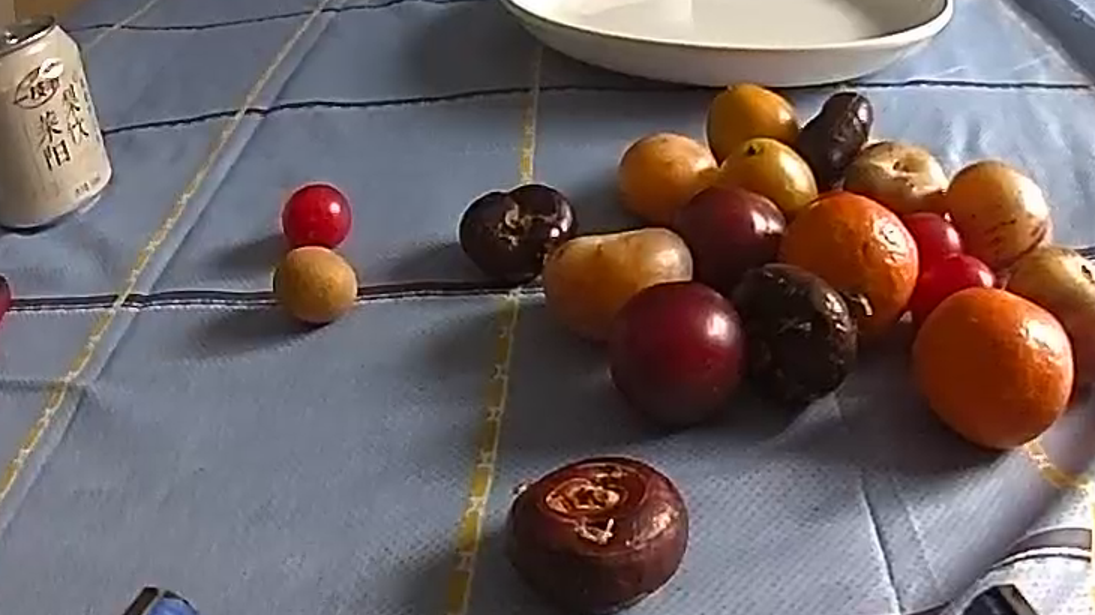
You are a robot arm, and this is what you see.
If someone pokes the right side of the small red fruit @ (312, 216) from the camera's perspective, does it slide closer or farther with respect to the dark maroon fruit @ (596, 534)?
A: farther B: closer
A
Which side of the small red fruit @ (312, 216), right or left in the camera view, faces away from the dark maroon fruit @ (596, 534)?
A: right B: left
B
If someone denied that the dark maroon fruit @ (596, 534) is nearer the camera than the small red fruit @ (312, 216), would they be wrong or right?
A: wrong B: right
A
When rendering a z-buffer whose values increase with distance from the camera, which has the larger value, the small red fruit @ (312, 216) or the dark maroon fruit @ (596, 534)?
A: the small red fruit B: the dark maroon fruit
A
